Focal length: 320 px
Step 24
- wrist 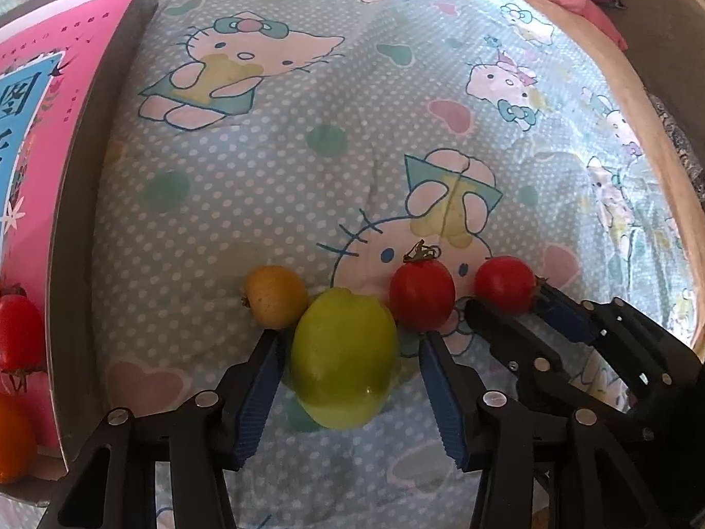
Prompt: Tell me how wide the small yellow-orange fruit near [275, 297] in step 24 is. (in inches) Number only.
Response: 0.9

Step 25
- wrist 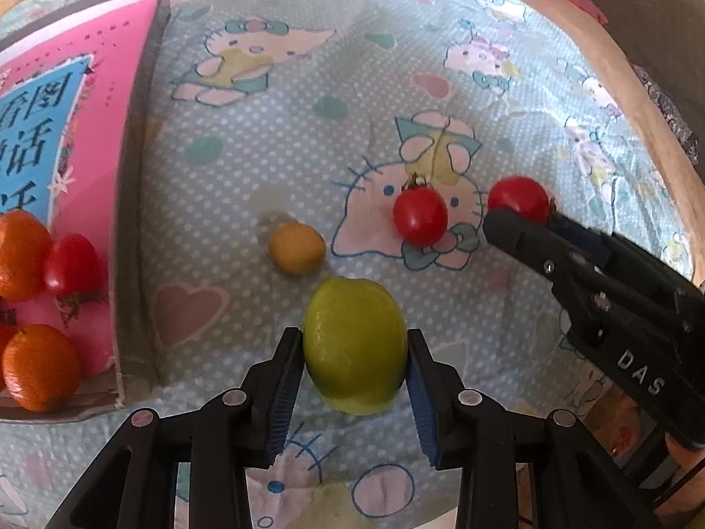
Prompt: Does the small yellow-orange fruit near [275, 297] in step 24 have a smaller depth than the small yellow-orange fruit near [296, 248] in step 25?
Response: yes

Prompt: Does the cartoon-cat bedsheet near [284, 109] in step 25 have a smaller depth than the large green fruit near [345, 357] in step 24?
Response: no

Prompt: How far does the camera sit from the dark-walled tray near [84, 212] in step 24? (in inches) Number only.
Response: 3.6

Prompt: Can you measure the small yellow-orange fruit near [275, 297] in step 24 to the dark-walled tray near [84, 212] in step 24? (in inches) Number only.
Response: 3.5

